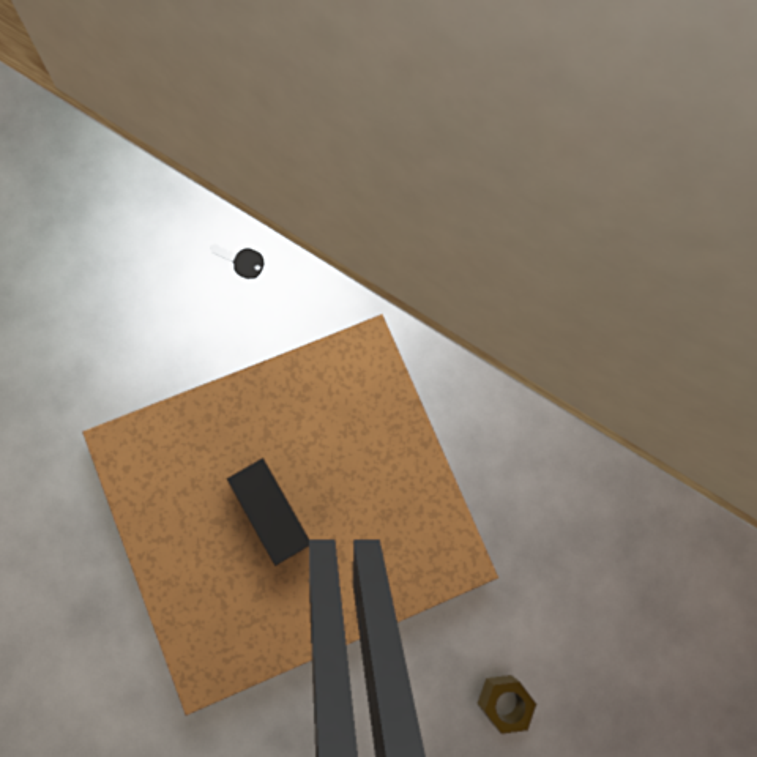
the key at pixel (242, 261) lateral side relative to the gripper - left
the box at pixel (268, 511) L/R of the fingertips - left
the nut at pixel (519, 712) offset from fingertips - right by 15.1 cm, then down by 30.9 cm, then forward by 24.7 cm
hand lateral shift for pixel (246, 615) - left by 3.8 cm
